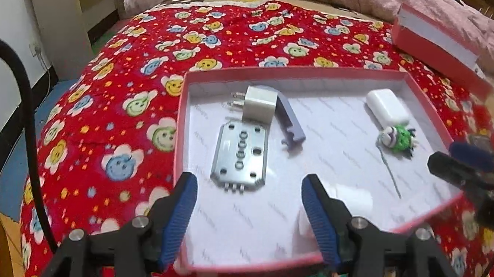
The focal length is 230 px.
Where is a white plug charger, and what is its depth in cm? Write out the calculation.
Pixel: (259, 105)
Edges: (249, 120), (256, 86)
Span in the image = sqrt((256 - 249)^2 + (120 - 86)^2) = 35 px
Physical span ≈ 3.2 cm
Depth = focal length * physical span / span in the image = 230 * 3.2 / 35 = 21.0 cm
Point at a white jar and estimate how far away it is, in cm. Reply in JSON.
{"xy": [352, 198], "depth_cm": 13.2}
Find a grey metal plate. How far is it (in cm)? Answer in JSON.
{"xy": [241, 155], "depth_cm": 18.6}
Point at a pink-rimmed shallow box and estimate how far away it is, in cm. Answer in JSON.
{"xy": [295, 74], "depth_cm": 23.2}
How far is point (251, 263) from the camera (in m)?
0.138
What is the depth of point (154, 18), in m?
0.434
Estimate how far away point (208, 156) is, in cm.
19.0
